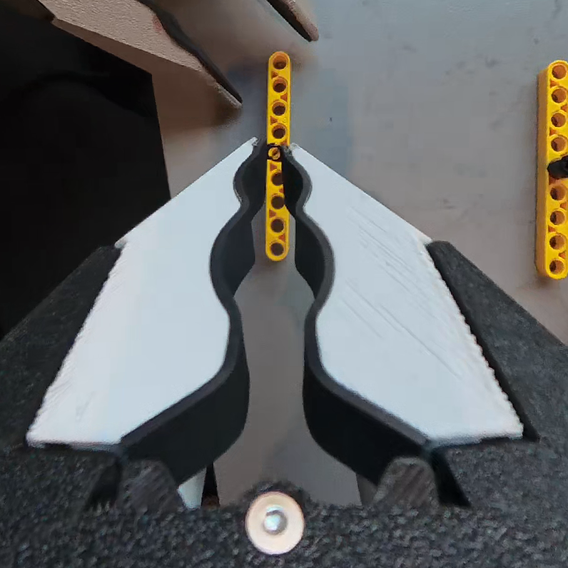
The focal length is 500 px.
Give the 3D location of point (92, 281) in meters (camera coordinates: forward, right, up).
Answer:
(0.088, -0.034, 0.001)

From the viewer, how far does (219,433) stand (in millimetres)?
77

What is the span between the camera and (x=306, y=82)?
0.17 metres

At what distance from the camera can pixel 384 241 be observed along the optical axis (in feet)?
0.32

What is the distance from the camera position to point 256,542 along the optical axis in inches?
2.20

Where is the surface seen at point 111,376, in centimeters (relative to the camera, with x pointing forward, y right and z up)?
(7.4, -2.5, -1.2)

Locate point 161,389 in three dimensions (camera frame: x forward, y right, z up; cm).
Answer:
(7.3, -1.7, -1.4)

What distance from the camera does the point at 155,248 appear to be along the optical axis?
0.10m

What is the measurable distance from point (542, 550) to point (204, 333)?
49 mm

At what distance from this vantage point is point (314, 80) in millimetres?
171

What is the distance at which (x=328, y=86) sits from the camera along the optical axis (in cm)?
17.1

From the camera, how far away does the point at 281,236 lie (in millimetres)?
175

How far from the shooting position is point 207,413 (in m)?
0.07
